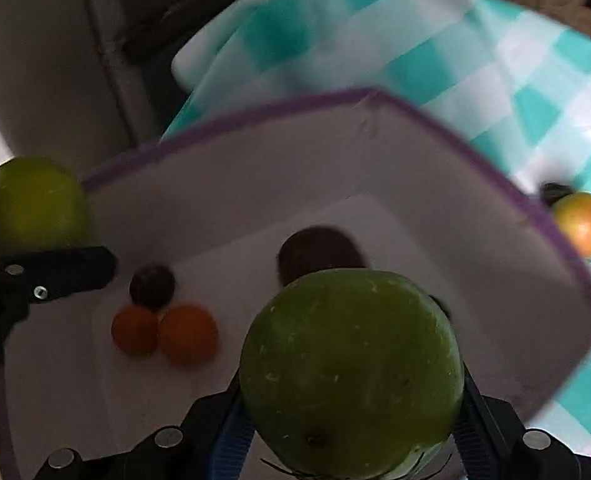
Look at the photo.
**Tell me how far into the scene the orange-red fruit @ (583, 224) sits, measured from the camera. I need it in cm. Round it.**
28

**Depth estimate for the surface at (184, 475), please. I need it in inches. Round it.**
3

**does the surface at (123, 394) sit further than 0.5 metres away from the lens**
No

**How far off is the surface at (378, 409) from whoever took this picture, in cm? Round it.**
8

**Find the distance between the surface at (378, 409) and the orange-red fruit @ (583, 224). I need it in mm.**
317

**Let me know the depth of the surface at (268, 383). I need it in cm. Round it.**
9

